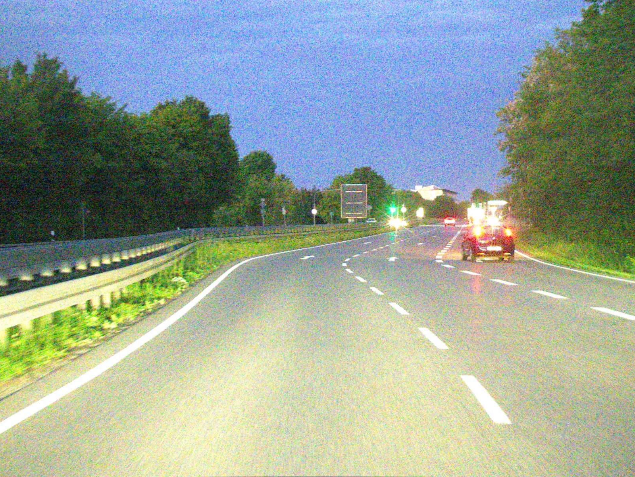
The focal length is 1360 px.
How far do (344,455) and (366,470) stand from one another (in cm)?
54

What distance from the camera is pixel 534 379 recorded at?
1374 cm

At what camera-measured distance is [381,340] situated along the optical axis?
708 inches

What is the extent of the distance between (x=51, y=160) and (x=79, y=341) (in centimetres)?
5735

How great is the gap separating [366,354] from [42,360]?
12.7 feet

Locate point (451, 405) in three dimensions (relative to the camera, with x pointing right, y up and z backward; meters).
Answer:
(1.14, -1.41, -11.60)

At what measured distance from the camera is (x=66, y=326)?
58.0ft

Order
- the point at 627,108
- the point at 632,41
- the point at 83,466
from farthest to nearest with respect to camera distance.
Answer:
1. the point at 632,41
2. the point at 627,108
3. the point at 83,466

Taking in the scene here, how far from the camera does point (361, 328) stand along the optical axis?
19814mm

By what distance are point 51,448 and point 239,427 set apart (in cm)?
163

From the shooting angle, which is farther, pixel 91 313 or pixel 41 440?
pixel 91 313

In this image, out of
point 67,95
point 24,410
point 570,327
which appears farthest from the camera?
point 67,95

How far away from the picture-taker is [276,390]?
40.9 ft

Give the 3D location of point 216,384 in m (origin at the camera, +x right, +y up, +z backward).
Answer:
(-0.94, -1.35, -12.66)

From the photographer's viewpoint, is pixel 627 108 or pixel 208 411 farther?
pixel 627 108

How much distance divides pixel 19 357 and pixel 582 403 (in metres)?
5.91

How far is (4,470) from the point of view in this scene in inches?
323

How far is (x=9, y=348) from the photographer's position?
14306 millimetres

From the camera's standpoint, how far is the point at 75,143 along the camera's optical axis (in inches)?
3012

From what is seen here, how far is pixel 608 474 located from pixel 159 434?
129 inches

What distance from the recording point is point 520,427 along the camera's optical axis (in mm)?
10481

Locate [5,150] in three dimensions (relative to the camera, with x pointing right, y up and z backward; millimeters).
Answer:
(-15132, 4237, -65846)

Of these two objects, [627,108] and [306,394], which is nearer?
[306,394]
